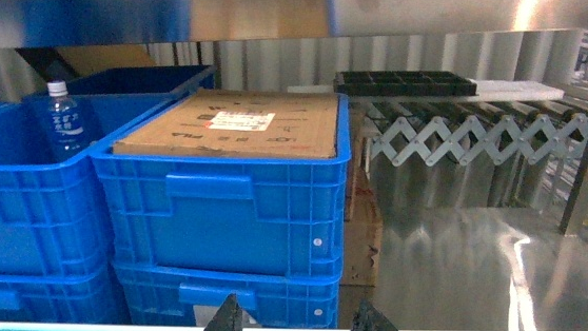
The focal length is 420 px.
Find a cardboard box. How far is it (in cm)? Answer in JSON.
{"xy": [216, 123], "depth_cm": 66.9}
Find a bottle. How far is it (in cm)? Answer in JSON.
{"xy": [69, 136], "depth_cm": 80.2}
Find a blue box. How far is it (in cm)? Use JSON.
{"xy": [228, 215], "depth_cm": 52.5}
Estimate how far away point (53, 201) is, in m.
0.51
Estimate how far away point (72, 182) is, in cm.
51.0
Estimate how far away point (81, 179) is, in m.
0.53
